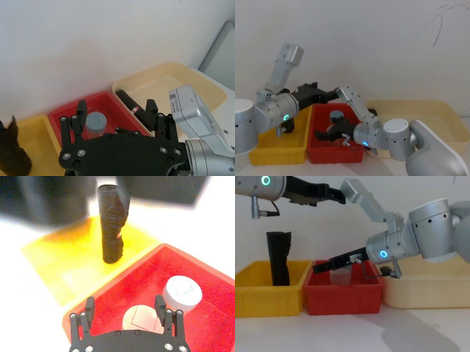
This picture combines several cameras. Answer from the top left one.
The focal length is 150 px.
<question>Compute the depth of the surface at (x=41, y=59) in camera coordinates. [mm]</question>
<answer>295 millimetres</answer>
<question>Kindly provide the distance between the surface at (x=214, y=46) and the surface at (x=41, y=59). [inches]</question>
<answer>33.5 inches</answer>
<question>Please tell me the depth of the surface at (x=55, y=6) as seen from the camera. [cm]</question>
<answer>25.0 centimetres</answer>
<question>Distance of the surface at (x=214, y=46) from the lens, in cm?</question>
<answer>77.5 centimetres</answer>
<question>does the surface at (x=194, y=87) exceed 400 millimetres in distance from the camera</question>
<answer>yes</answer>
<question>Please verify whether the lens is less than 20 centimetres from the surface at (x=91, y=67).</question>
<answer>no</answer>
